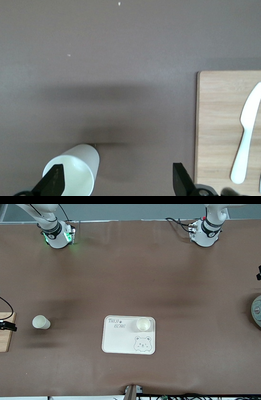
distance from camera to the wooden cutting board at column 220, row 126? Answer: Around 12.2 inches
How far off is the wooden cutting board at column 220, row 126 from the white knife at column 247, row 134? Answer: Around 1.8 inches
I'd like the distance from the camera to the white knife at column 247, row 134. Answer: Around 12.0 inches
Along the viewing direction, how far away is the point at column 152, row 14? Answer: Around 12.5 inches
